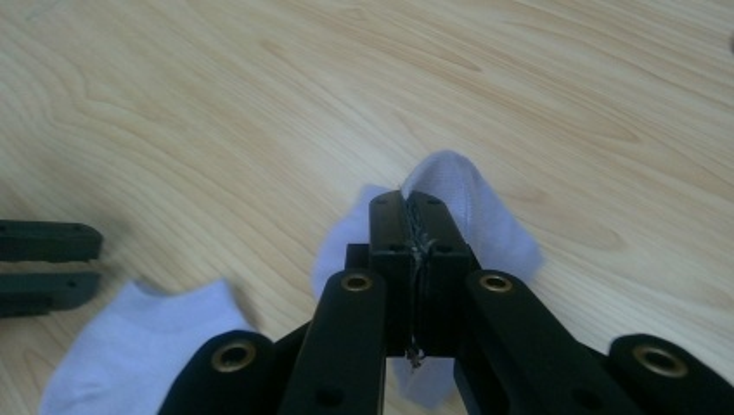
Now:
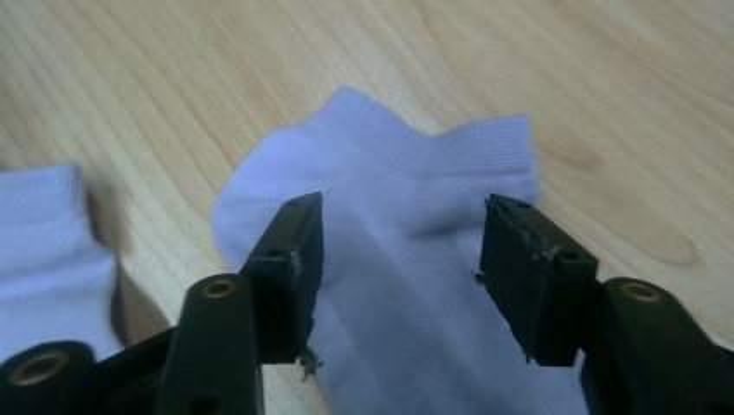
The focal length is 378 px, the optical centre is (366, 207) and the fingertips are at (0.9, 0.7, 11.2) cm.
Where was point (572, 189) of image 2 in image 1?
[532, 216]
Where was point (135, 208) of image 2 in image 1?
[259, 297]
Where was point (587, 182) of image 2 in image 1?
[540, 209]
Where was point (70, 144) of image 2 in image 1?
[205, 266]
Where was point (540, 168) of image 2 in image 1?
[509, 208]
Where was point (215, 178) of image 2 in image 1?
[304, 266]
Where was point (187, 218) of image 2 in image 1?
[295, 296]
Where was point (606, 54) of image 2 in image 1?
[532, 124]
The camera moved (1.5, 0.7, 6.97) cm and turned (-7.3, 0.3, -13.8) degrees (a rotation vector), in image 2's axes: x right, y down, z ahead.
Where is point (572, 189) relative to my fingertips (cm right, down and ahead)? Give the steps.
In image 1: (532, 216)
Lens distortion: small
With the camera's turn undone = (532, 216) rotated by (7.3, -0.3, 13.8) degrees = (528, 207)
Shift in x = 528 - 572 = -44 px
Pixels from centre = 528 - 366 = 162 px
Depth = (focal length * move right - pixels from centre * move ahead) / shift = (378 * 1.5 - 162 * 6.97) / (-44) = (567 - 1129.14) / (-44) = -562.14 / (-44) = 12.8 cm
Right of the camera = (x - centre x) * depth / focal length = (572 - 366) * 12.8 / 378 = 7.0 cm
Down from the camera = (y - centre y) * depth / focal length = (189 - 207) * 12.8 / 378 = -0.6 cm
Offset = (right, down, depth) - fingertips = (7.0, -0.6, 12.8) - (0.9, 0.7, 11.2) = (6.1, -1.3, 1.6) cm
Between the fingers? no
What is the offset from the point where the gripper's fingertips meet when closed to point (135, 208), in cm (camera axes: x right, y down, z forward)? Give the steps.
In image 1: (259, 297)
Lens distortion: small
With the camera's turn undone = (259, 297) rotated by (7.3, -0.3, 13.8) degrees = (246, 220)
Shift in x = 246 - 135 = 111 px
Pixels from centre = 246 - 366 = -120 px
Depth = (focal length * move right - pixels from centre * move ahead) / shift = (378 * 1.5 - (-120) * 6.97) / 111 = (567 - (-836.4)) / 111 = 1403.4 / 111 = 12.6 cm
Right of the camera = (x - centre x) * depth / focal length = (135 - 366) * 12.6 / 378 = -7.7 cm
Down from the camera = (y - centre y) * depth / focal length = (208 - 207) * 12.6 / 378 = 0.0 cm
Offset = (right, down, depth) - fingertips = (-7.7, 0.0, 12.6) - (0.9, 0.7, 11.2) = (-8.6, -0.7, 1.4) cm
Between the fingers? no
